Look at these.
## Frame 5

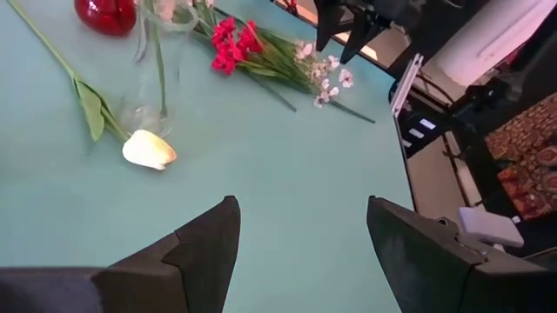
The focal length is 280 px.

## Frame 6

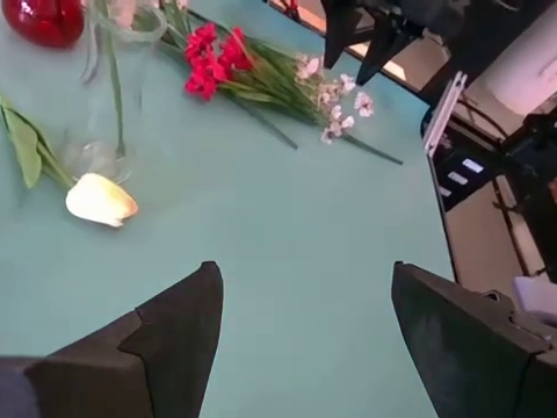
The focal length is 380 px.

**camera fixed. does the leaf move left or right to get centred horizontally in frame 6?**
right

